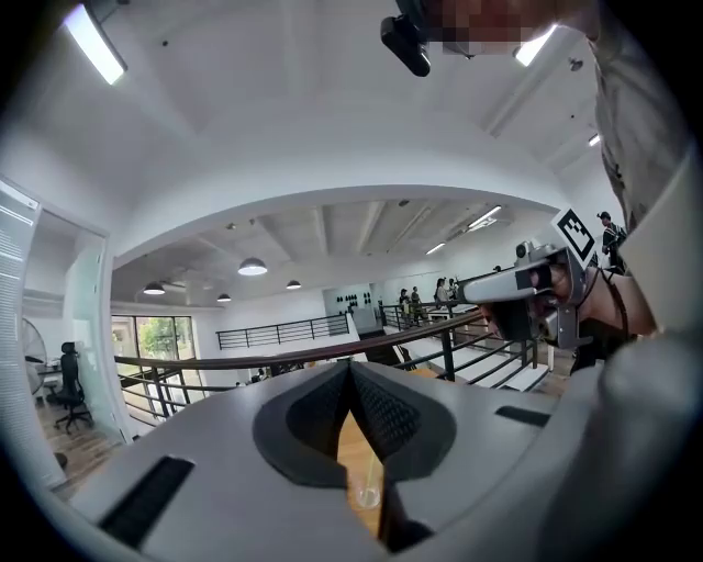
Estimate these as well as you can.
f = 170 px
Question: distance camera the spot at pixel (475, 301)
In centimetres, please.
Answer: I'd estimate 15.3 cm.

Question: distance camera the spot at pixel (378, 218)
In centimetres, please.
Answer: I'd estimate 461.1 cm.

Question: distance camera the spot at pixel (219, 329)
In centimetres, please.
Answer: I'd estimate 625.9 cm.

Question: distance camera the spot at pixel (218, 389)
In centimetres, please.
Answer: I'd estimate 95.6 cm.

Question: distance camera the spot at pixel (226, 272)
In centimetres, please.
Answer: I'd estimate 581.1 cm.

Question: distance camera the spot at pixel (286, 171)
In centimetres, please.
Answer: I'd estimate 119.4 cm.

